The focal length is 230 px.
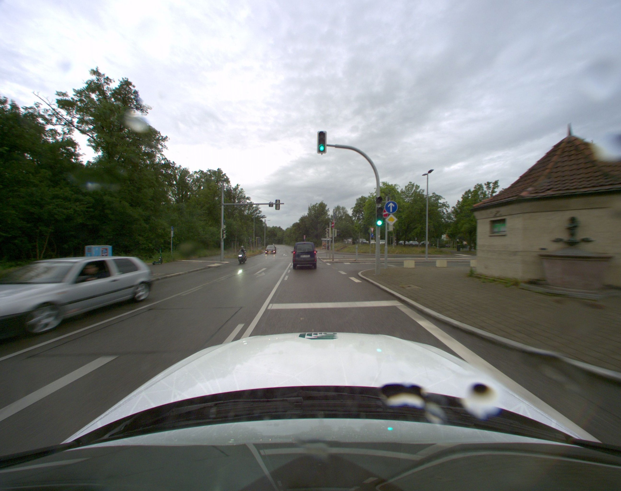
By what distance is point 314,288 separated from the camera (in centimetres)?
834

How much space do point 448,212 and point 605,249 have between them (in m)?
32.8

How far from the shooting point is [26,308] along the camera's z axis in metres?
4.45

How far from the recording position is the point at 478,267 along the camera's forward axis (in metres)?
8.91

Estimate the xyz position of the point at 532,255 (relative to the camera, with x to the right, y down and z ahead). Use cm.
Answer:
(643, 34, 686)

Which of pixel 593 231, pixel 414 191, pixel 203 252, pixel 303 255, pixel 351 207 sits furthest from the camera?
pixel 351 207

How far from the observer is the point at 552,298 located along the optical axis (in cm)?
538

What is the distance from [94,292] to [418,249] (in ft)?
110

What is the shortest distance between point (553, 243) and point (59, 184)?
106ft

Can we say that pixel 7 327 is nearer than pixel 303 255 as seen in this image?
Yes

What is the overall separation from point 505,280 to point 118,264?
11623mm

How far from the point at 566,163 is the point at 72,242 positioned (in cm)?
3012

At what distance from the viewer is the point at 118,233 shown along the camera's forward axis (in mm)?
22199

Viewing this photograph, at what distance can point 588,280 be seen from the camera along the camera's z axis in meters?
5.76

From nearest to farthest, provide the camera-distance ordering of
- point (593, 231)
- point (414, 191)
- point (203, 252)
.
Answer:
point (593, 231), point (203, 252), point (414, 191)

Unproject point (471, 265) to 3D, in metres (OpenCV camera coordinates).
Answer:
(6.08, 0.82, 9.03)

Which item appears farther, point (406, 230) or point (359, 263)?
point (406, 230)

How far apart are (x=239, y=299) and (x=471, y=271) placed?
8676mm

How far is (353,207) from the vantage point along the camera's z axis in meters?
49.6

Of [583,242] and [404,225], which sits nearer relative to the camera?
[583,242]

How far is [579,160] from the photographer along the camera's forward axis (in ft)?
23.2

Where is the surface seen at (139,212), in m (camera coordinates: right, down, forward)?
(-16.50, -2.91, 21.87)

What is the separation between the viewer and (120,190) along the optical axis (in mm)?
22056
